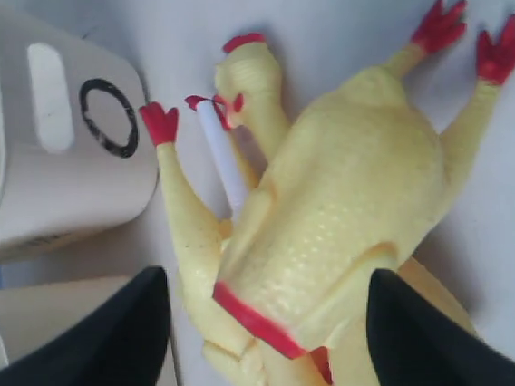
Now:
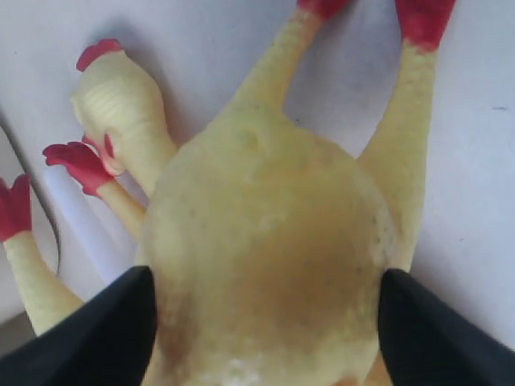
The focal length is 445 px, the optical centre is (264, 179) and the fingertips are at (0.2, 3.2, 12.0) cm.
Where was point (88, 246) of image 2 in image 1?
[219, 158]
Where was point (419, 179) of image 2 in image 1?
[469, 156]
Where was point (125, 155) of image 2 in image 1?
[250, 110]
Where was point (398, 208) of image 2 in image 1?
[451, 166]
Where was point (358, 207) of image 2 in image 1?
[427, 135]
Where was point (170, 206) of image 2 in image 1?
[315, 116]
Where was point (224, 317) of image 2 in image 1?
[334, 169]
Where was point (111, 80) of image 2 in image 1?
[255, 58]
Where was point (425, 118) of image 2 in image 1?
[483, 123]
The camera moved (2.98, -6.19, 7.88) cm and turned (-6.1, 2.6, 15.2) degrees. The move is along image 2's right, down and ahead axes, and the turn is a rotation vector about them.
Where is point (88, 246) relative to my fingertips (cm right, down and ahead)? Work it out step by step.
Match in image 1: (219, 158)
Lens distortion: small
Corrected for the turn = (219, 158) rotated by (6.1, -2.6, -15.2) degrees = (188, 126)
Shift in y = 126 - 246 = -120 px
Pixels from centre = 126 - 179 = -53 px
Depth = (focal length * move down - pixels from centre * move ahead) / shift = (445 * (-6.19) - (-53) * 7.88) / (-120) = (-2754.55 - (-417.64)) / (-120) = -2336.91 / (-120) = 19.5 cm
Right of the camera = (x - centre x) * depth / focal length = (88 - 264) * 19.5 / 445 = -7.7 cm
Down from the camera = (y - centre y) * depth / focal length = (246 - 179) * 19.5 / 445 = 2.9 cm
From the fingertips = (right, down, depth) - fingertips = (-7.7, 2.9, 19.5) - (0.2, 3.2, 12.0) = (-7.9, -0.3, 7.5) cm
Between the fingers? no
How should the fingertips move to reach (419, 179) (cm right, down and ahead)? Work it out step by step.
Match in image 1: (469, 156)
Lens distortion: small
Corrected for the turn = (469, 156) rotated by (6.1, -2.6, -15.2) degrees = (429, 59)
Shift in y = 59 - 179 = -120 px
Pixels from centre = 59 - 179 = -120 px
Depth = (focal length * move down - pixels from centre * move ahead) / shift = (445 * (-6.19) - (-120) * 7.88) / (-120) = (-2754.55 - (-945.6)) / (-120) = -1808.95 / (-120) = 15.1 cm
Right of the camera = (x - centre x) * depth / focal length = (419 - 264) * 15.1 / 445 = 5.3 cm
Down from the camera = (y - centre y) * depth / focal length = (179 - 179) * 15.1 / 445 = 0.0 cm
From the fingertips = (right, down, depth) - fingertips = (5.3, 0.0, 15.1) - (0.2, 3.2, 12.0) = (5.1, -3.2, 3.1) cm
Between the fingers? no
